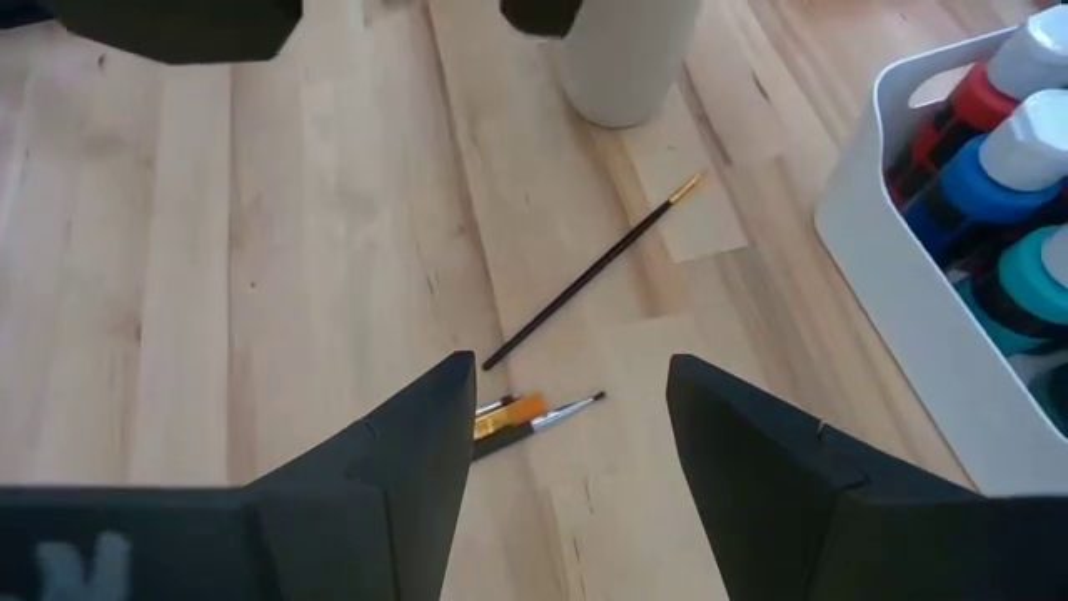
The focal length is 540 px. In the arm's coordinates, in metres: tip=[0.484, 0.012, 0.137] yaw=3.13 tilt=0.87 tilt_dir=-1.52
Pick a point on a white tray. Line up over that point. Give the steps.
White tray: pixel (1007, 441)
Going straight down, the gripper lands at: (578, 507)
Error right in the image: about 0.160 m
Error up in the image: about 0.016 m
Image right, in the arm's axes = (cos(yaw), sin(yaw)) = (cos(3.13), sin(3.13)) = (-1.000, 0.012)
Image up, in the arm's axes = (-sin(yaw), cos(yaw)) = (-0.012, -1.000)
Move = error right * image right + error up * image up = 0.160 * (-1.000, 0.012) + 0.016 * (-0.012, -1.000) = (-0.160, -0.014) m
Goal = tip + move = (0.484, 0.012) + (-0.160, -0.014) = (0.324, -0.002) m
Length of the move = sqrt((-0.160)^2 + (-0.014)^2) = 0.161 m
Lined up before the move (within 0.02 m)? 0.161 >= 0.02, so no
